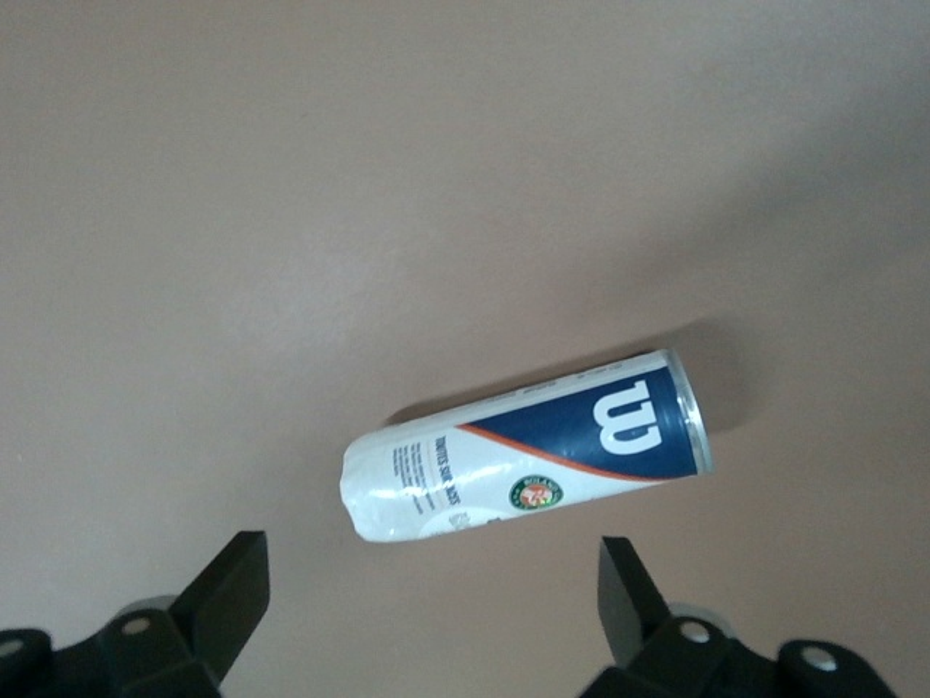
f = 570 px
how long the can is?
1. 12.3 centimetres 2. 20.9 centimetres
2
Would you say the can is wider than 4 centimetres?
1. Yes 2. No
1
